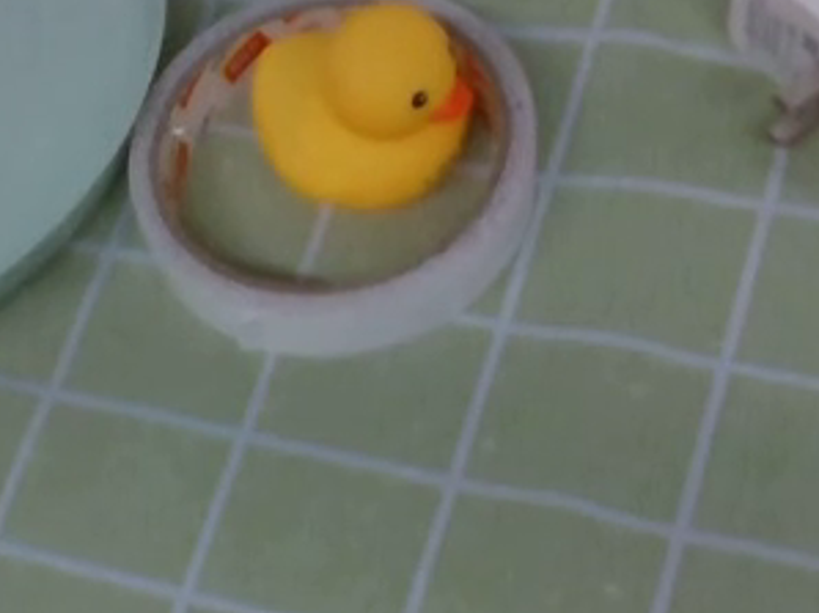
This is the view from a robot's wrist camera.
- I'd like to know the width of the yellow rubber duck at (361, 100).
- 4.5 cm
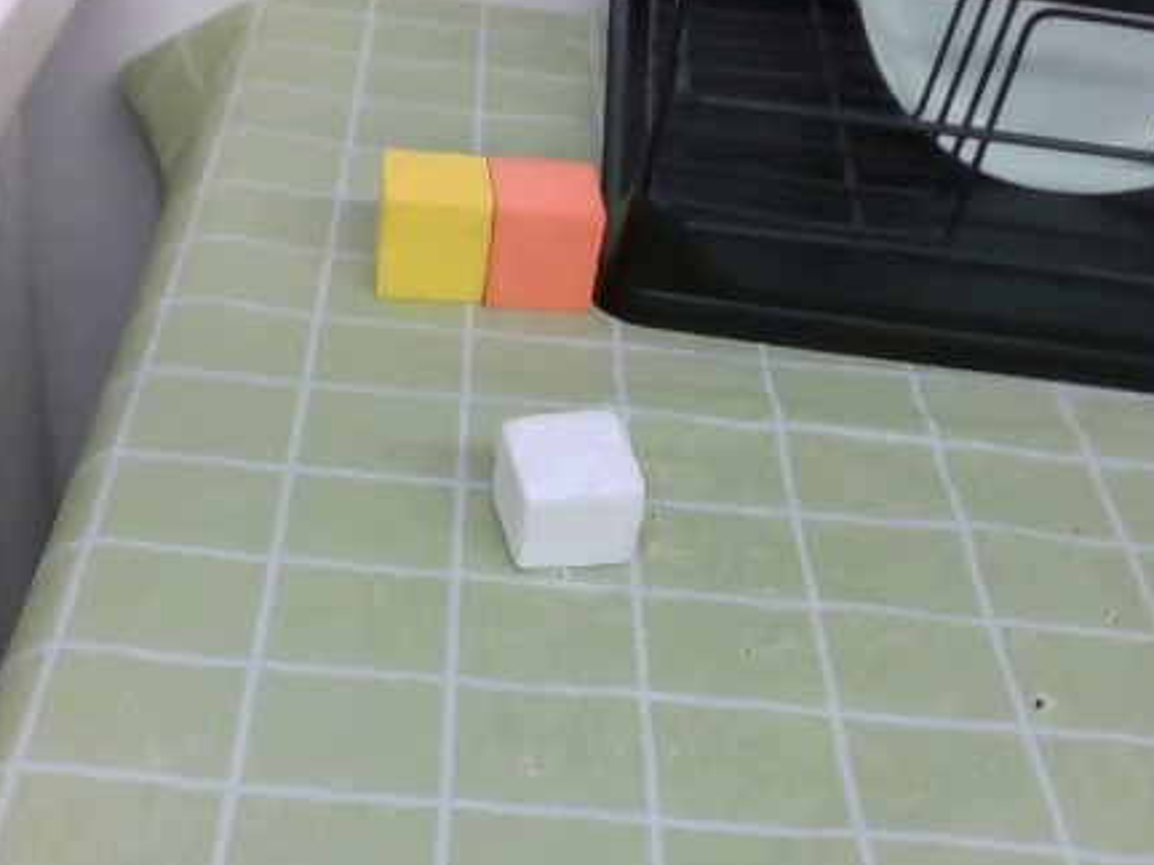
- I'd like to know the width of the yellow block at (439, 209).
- 3.6 cm
